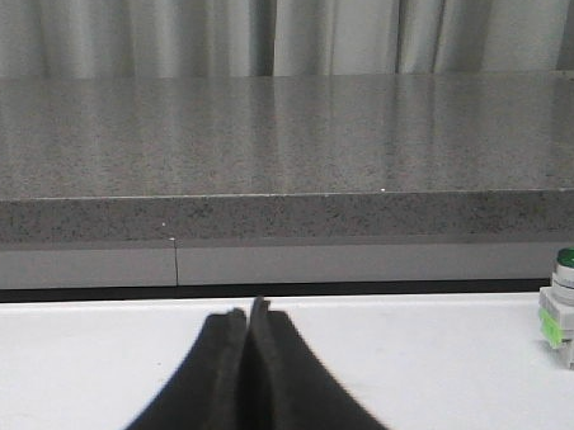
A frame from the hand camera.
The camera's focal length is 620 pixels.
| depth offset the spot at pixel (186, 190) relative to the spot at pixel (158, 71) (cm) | -61.0 |
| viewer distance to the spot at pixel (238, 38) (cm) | 109.9 |
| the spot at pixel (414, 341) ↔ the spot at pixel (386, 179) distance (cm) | 14.1 |
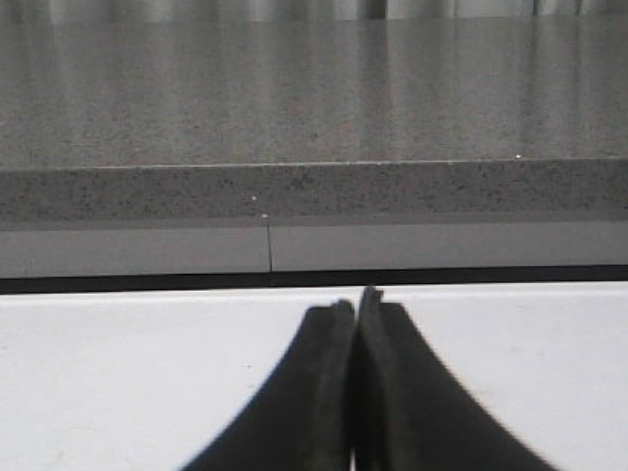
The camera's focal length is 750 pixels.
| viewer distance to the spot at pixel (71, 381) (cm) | 45.9 |
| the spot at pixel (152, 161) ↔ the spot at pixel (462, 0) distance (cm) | 71.9 |
